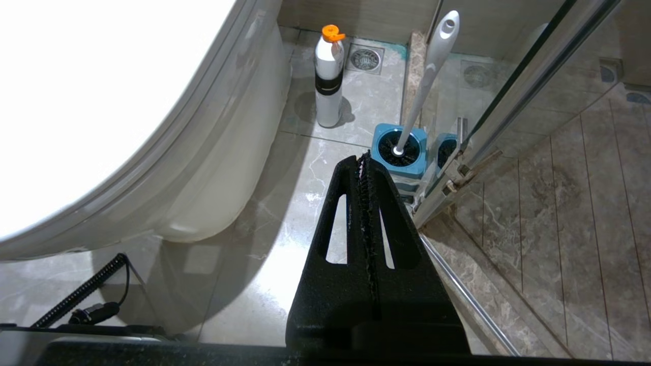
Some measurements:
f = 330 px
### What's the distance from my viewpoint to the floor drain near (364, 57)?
Approx. 35 inches

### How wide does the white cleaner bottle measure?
Approx. 2 inches

